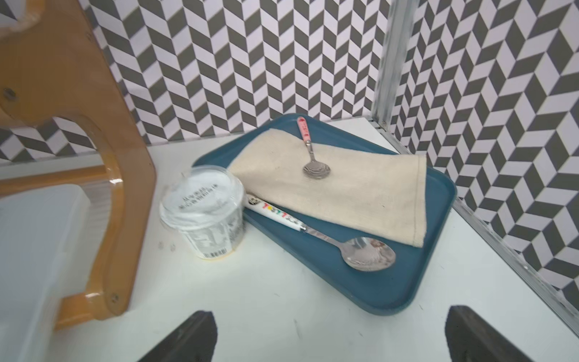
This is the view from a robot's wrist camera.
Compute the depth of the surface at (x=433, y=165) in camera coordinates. ~16.5 inches.
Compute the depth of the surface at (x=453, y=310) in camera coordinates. ~3.2 inches.
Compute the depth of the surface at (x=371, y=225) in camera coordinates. ~10.1 inches.
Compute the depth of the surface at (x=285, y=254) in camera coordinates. ~9.9 inches.
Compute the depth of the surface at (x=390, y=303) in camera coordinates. ~8.2 inches.
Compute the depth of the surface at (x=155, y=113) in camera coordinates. ~16.7 inches.
